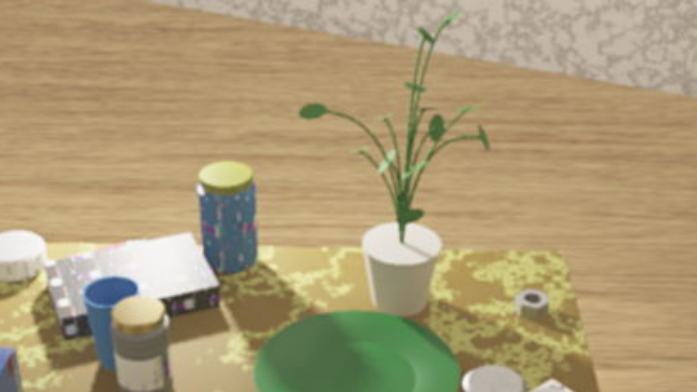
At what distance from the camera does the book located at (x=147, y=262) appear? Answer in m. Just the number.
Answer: 1.53
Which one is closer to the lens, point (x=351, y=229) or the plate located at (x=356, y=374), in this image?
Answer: plate located at (x=356, y=374)
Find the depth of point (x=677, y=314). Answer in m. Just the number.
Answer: 2.66
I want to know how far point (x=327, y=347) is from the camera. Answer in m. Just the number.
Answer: 1.42
